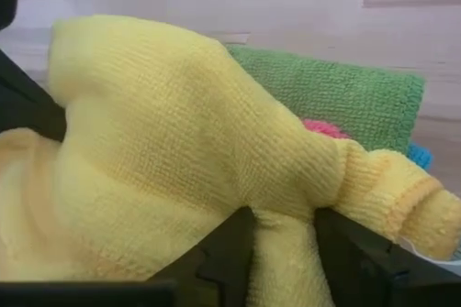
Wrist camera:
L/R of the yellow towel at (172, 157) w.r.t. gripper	Left
